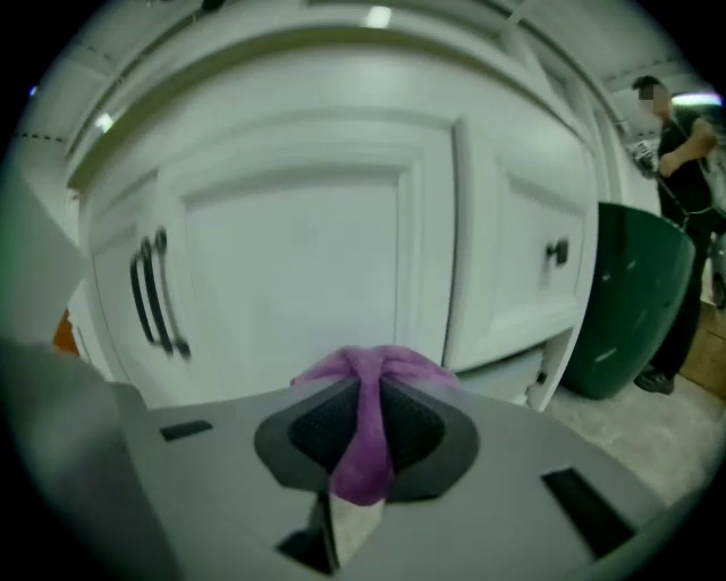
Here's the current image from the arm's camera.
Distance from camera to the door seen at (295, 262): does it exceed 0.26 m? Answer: no
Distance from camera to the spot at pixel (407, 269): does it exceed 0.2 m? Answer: no
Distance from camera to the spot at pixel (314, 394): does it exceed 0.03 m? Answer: yes
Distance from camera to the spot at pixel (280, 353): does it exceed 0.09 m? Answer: yes
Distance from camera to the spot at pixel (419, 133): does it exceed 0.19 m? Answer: no
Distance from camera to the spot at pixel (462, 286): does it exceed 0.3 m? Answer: no
